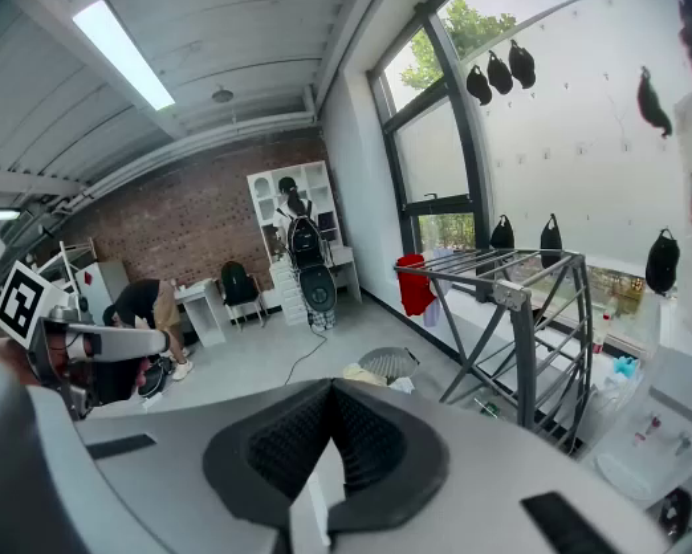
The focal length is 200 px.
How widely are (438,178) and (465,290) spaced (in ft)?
3.027

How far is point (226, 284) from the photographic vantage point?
91.89 inches

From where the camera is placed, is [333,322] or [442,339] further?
[333,322]

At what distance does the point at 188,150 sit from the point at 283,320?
2642 mm

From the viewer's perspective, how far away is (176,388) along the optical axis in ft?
4.794

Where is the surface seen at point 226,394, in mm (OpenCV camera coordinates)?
(-1014, 1001, 1388)

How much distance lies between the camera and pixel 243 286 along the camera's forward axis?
2394mm

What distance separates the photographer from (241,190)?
2.471 m

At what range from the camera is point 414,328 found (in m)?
1.832

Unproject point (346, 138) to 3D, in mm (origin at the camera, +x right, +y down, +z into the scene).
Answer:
(23, -1558, 2013)

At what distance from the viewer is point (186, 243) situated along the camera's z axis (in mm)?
2360

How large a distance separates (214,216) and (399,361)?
285.3 centimetres

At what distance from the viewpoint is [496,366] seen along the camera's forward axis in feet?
3.226

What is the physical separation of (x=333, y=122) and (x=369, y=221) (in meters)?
1.407

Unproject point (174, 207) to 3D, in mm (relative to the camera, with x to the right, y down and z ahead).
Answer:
(-2398, -1007, 2200)

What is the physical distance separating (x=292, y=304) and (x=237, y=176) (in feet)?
6.316

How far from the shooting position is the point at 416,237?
206.2cm

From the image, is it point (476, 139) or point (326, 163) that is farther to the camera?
point (326, 163)

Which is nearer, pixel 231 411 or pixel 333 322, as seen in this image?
pixel 231 411

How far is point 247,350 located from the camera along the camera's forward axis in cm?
203.0

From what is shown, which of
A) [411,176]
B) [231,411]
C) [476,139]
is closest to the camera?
[231,411]

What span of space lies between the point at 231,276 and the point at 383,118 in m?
2.510

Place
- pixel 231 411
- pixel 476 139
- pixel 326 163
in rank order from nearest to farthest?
pixel 231 411 < pixel 476 139 < pixel 326 163
